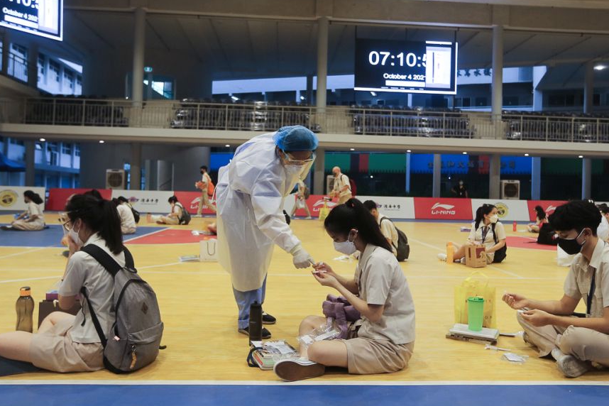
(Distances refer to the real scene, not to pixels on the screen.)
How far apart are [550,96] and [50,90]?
3372 centimetres

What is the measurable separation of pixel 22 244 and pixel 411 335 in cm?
894

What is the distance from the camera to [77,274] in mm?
3150

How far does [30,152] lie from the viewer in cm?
2490

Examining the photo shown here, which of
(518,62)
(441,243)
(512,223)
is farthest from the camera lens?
(518,62)

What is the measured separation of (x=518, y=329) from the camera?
188 inches

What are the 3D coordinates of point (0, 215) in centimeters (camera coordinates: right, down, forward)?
(-1041, 42, 1782)

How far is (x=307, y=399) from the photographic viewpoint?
298cm

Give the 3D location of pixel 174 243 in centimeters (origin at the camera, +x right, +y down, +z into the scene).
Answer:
(-270, 83, 1078)

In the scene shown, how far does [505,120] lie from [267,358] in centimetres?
2262

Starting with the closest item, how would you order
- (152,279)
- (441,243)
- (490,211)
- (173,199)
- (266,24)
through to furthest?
(152,279) → (490,211) → (441,243) → (173,199) → (266,24)

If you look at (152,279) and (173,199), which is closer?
(152,279)

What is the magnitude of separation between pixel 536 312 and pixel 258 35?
24194 mm

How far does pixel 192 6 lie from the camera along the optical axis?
2243 cm

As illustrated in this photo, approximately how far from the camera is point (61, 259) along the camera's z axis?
8.12m

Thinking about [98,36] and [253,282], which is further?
[98,36]

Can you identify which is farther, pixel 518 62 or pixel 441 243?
pixel 518 62

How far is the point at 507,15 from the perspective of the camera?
910 inches

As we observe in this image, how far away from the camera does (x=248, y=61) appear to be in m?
30.3

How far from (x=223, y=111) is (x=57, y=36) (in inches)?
288

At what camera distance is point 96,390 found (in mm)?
3058

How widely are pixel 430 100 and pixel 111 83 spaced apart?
21.0 meters

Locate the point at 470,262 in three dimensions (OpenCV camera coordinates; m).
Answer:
(2.78, 1.00, 8.57)
